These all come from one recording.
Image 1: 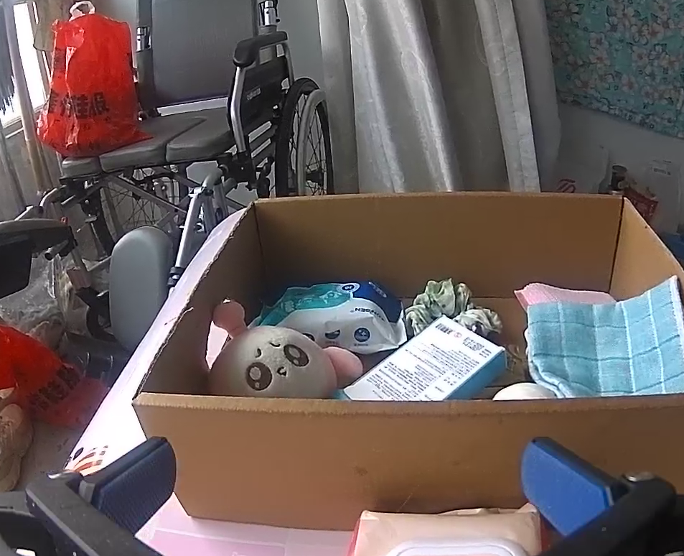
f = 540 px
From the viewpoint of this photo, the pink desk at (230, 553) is 331 millimetres away.
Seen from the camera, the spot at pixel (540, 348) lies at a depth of 408 millimetres.
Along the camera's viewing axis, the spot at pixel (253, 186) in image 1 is 1211 millimetres out.
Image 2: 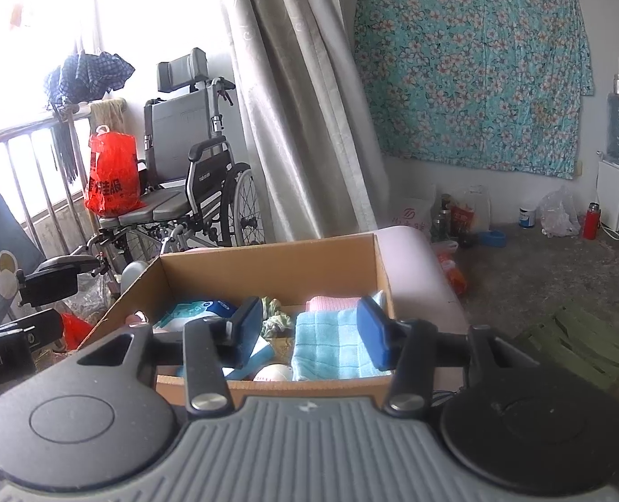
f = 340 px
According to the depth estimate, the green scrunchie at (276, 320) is 486 millimetres from the camera.
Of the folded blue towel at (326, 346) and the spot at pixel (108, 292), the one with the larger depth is the spot at pixel (108, 292).
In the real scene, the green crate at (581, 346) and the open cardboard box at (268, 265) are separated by 664 millimetres, point to point.
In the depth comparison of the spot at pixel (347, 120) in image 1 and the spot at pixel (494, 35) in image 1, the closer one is the spot at pixel (494, 35) in image 1.
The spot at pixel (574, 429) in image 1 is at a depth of 259 millimetres.
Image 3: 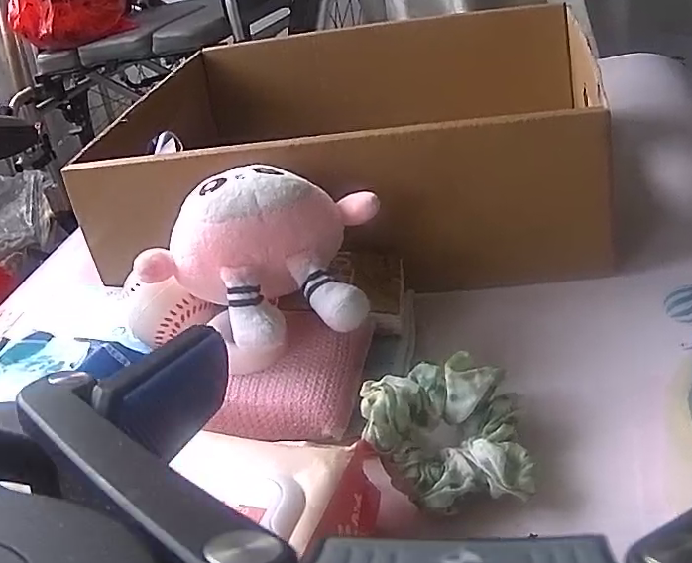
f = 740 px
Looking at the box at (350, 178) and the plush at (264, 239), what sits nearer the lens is the plush.
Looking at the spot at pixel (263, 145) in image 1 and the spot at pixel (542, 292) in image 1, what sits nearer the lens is the spot at pixel (542, 292) in image 1.
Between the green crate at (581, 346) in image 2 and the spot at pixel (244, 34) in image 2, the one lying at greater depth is the spot at pixel (244, 34) in image 2.
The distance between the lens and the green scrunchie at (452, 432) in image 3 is 364 millimetres.
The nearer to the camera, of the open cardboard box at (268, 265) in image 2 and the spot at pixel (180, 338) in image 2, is the spot at pixel (180, 338) in image 2.
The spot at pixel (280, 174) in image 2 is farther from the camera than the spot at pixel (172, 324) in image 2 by 538 millimetres.
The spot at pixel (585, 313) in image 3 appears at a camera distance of 441 millimetres.
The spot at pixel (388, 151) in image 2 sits 1583 millimetres from the camera.
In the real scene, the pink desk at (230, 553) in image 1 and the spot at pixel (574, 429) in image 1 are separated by 242 millimetres, point to point.
